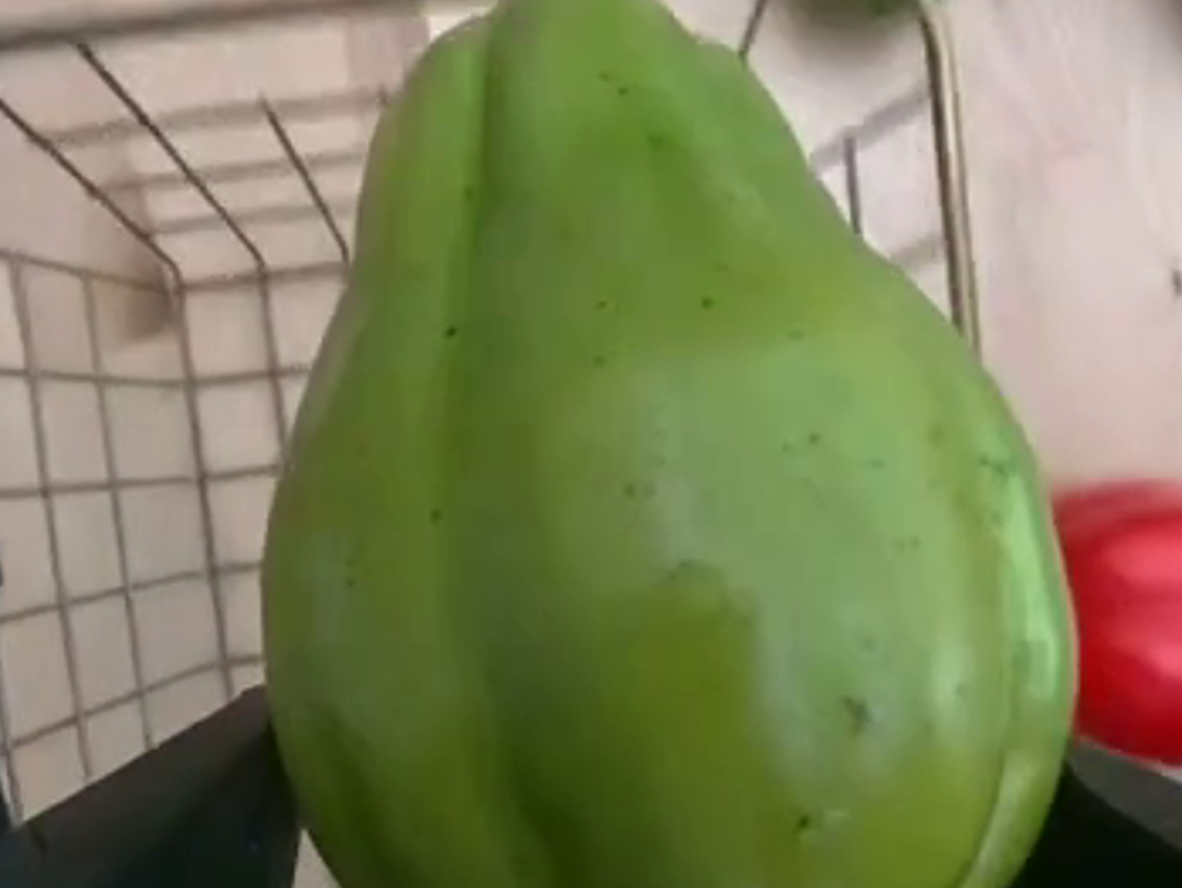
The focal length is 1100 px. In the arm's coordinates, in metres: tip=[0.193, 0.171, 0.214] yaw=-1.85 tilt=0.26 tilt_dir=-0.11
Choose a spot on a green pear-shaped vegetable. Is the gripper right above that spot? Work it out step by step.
Green pear-shaped vegetable: at (662, 547)
Where the gripper would land: (654, 737)
Gap right in the image ≈ -0.002 m
Gap up in the image ≈ 0.021 m
Image right, in the arm's axes = (cos(yaw), sin(yaw)) = (cos(-1.85), sin(-1.85)) = (-0.276, -0.961)
Image up, in the arm's axes = (-sin(yaw), cos(yaw)) = (0.961, -0.276)
Move = gap right × image right + gap up × image up = -0.002 × (-0.276, -0.961) + 0.021 × (0.961, -0.276) = (0.021, -0.004) m
Goal = tip + move = (0.193, 0.171) + (0.021, -0.004) = (0.214, 0.167) m
Distance to move = √(0.021² + (-0.004)²) = 0.021 m
Lined up (within 0.02 m)? 0.021 ≥ 0.02, so no
